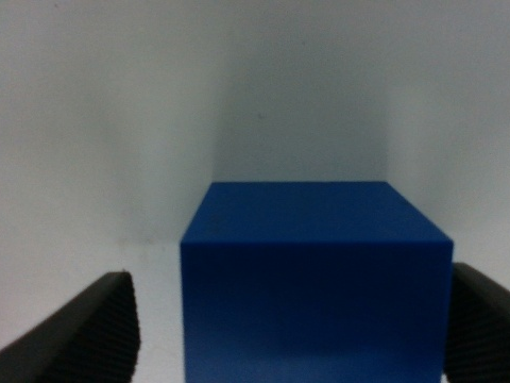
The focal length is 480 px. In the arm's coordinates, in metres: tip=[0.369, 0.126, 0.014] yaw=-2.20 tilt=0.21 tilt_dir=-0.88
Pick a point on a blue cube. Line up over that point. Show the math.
Blue cube: pixel (316, 278)
Going straight down, the gripper lands at: (291, 323)
Gap right in the image ≈ 0.003 m
Gap up in the image ≈ 0.017 m
Image right, in the arm's axes = (cos(yaw), sin(yaw)) = (cos(-2.20), sin(-2.20)) = (-0.589, -0.808)
Image up, in the arm's axes = (-sin(yaw), cos(yaw)) = (0.808, -0.589)
Move = gap right × image right + gap up × image up = 0.003 × (-0.589, -0.808) + 0.017 × (0.808, -0.589) = (0.012, -0.012) m
Target = tip + move = (0.369, 0.126) + (0.012, -0.012) = (0.381, 0.114) m
Distance to move = √(0.012² + (-0.012)²) = 0.017 m
Already lined up (within 0.02 m)? 0.017 < 0.02, so yes
